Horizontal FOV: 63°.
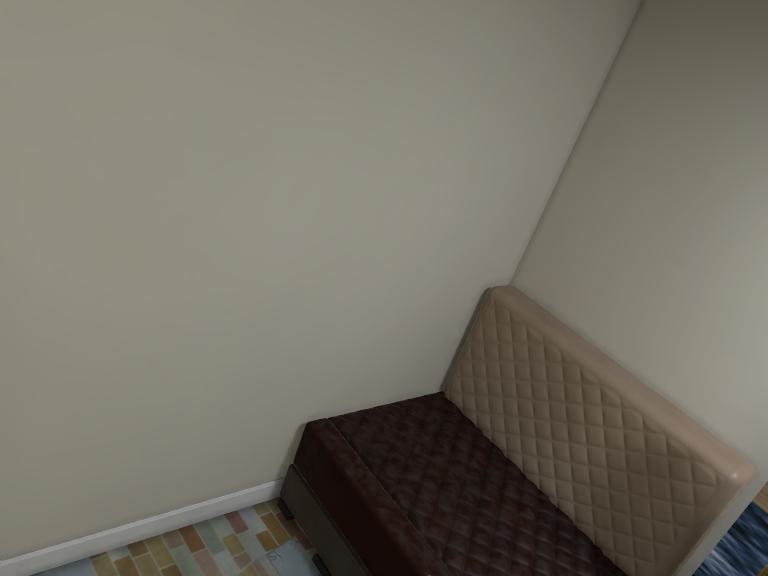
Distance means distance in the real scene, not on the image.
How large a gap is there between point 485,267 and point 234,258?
1140mm

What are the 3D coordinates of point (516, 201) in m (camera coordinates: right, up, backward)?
(0.512, 0.335, -2.439)

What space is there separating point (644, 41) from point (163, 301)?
1845 mm

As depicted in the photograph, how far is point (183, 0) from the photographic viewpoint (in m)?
1.33

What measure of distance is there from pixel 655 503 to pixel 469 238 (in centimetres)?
111.4

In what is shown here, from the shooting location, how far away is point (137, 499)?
6.838 feet

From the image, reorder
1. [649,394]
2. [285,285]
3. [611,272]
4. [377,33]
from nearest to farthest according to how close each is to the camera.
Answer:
[377,33] → [285,285] → [649,394] → [611,272]

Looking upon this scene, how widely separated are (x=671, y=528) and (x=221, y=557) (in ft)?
5.03

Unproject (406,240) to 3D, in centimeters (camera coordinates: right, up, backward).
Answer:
(7.8, 16.4, -218.0)

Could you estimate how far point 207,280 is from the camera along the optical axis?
1.77 metres

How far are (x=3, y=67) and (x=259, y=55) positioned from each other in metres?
0.54

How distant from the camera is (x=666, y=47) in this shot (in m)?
2.17

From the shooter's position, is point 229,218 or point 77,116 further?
point 229,218

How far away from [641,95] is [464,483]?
5.071ft

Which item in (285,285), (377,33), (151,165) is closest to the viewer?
(151,165)

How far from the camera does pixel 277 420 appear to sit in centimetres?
229.7

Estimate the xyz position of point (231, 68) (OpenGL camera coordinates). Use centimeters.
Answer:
(-35.7, 51.4, -147.7)

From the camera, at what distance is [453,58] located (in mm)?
1861

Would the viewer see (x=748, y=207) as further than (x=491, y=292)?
No

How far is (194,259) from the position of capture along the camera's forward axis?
67.11 inches

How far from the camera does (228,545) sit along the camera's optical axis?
2.28 m

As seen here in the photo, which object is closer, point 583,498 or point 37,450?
point 37,450

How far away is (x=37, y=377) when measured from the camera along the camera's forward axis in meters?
1.62
